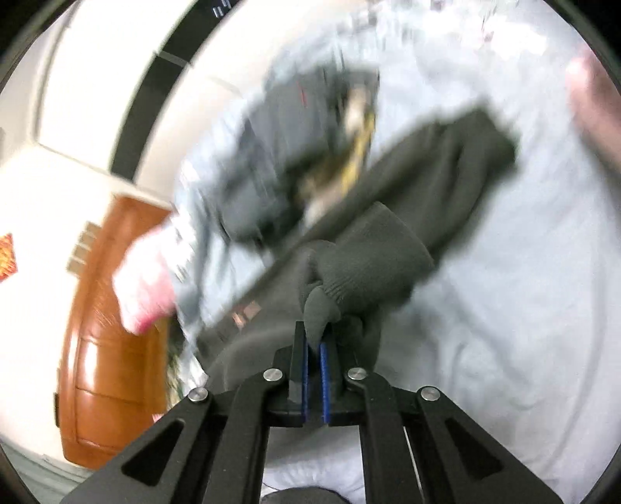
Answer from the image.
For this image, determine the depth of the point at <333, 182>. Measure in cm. 34.9
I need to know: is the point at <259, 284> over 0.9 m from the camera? No
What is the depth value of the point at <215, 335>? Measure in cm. 45.6
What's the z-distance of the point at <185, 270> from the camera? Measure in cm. 60.2
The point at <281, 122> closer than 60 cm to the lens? Yes
